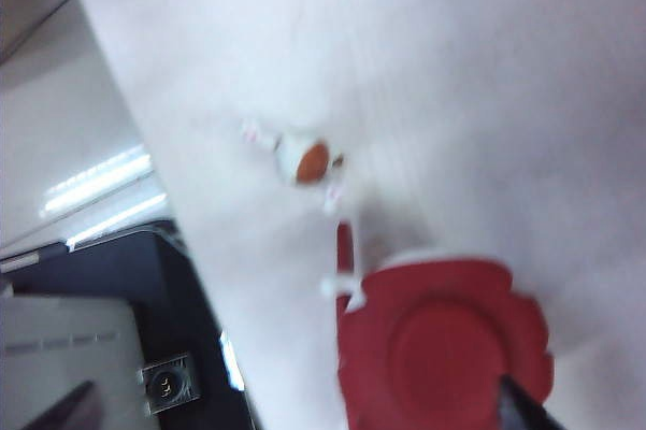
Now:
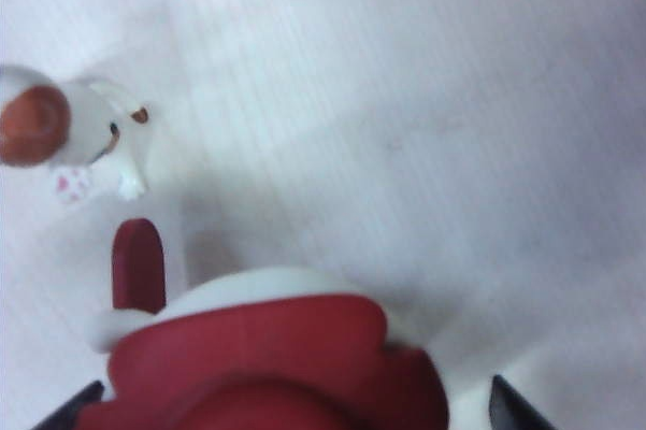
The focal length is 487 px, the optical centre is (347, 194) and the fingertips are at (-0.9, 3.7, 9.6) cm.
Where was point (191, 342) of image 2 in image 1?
[408, 276]
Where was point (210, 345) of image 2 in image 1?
[418, 278]
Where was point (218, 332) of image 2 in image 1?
[422, 272]
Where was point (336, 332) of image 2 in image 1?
[484, 278]
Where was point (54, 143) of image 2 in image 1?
[322, 173]
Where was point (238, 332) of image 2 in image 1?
[430, 274]
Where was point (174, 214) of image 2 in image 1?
[355, 224]
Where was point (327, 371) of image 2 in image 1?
[479, 297]
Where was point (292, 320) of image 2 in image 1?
[461, 269]
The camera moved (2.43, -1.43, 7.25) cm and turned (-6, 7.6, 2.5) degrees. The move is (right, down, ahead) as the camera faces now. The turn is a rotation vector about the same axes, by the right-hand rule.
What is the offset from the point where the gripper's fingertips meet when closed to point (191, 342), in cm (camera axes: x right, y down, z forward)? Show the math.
Same point in image 1: (408, 276)
Lens distortion: small
Corrected for the turn = (408, 276) rotated by (6, -7.6, -2.5) degrees = (345, 222)
Parallax in x = 345 − 191 = 154 px
Pixels from centre = 345 − 347 = -2 px
Depth = (focal length × move right − pixels from centre × move ahead) / parallax = (487 × 2.43 − (-2) × 7.25) / 154 = (1183.41 − (-14.5)) / 154 = 1197.91 / 154 = 7.8 cm
Right of the camera = (x − centre x) × depth / focal length = (191 − 347) × 7.8 / 487 = -2.5 cm
Down from the camera = (y − centre y) × depth / focal length = (342 − 194) × 7.8 / 487 = 2.4 cm
Offset = (right, down, depth) − fingertips = (-2.5, 2.4, 7.8) − (-0.9, 3.7, 9.6) = (-1.6, -1.3, -1.8) cm
Is that point where the fingertips would close? no
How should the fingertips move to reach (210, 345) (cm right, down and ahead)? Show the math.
Same point in image 1: (418, 278)
Lens distortion: small
Corrected for the turn = (418, 278) rotated by (6, -7.6, -2.5) degrees = (355, 224)
Parallax in x = 355 − 210 = 145 px
Pixels from centre = 355 − 347 = 8 px
Depth = (focal length × move right − pixels from centre × move ahead) / parallax = (487 × 2.43 − 8 × 7.25) / 145 = (1183.41 − 58) / 145 = 1125.41 / 145 = 7.8 cm
Right of the camera = (x − centre x) × depth / focal length = (210 − 347) × 7.8 / 487 = -2.2 cm
Down from the camera = (y − centre y) × depth / focal length = (345 − 194) × 7.8 / 487 = 2.4 cm
Offset = (right, down, depth) − fingertips = (-2.2, 2.4, 7.8) − (-0.9, 3.7, 9.6) = (-1.3, -1.3, -1.8) cm
Is that point where the fingertips would close? no
